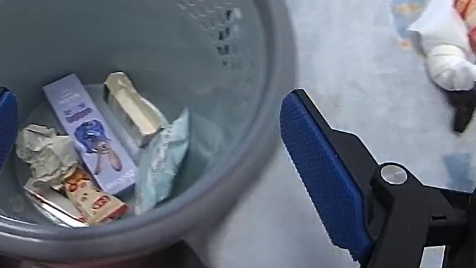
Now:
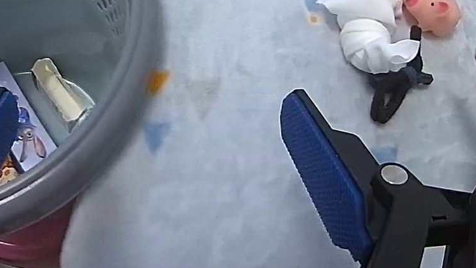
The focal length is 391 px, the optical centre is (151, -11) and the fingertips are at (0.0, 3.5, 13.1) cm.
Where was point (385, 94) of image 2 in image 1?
[464, 109]
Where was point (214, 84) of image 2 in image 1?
[337, 99]
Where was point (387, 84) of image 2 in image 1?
[463, 100]
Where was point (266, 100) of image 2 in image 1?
[377, 113]
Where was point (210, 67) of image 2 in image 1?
[332, 84]
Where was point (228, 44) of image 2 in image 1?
[343, 64]
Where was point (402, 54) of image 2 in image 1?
out of view
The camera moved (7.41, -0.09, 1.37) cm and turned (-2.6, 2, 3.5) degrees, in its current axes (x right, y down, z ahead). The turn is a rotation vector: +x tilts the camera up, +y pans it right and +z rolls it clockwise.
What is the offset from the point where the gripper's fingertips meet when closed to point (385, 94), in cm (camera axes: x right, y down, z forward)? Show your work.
Same point in image 1: (464, 109)
Lens distortion: too large to triangulate
Depth ~ 18.2 cm
Right of the camera ~ 13.0 cm
Down from the camera ~ 5.8 cm
Offset = (right, down, depth) - fingertips = (13.0, 5.8, 18.2) - (0.0, 3.5, 13.1) = (13.0, 2.3, 5.1) cm
Would the fingertips close on that exact spot? no
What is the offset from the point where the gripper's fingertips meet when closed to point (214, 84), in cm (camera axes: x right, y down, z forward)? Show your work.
Same point in image 1: (337, 99)
Lens distortion: too large to triangulate
Depth ~ 20.2 cm
Right of the camera ~ 3.4 cm
Down from the camera ~ 5.0 cm
Offset = (right, down, depth) - fingertips = (3.4, 5.0, 20.2) - (0.0, 3.5, 13.1) = (3.4, 1.5, 7.1) cm
Would the fingertips close on that exact spot? no
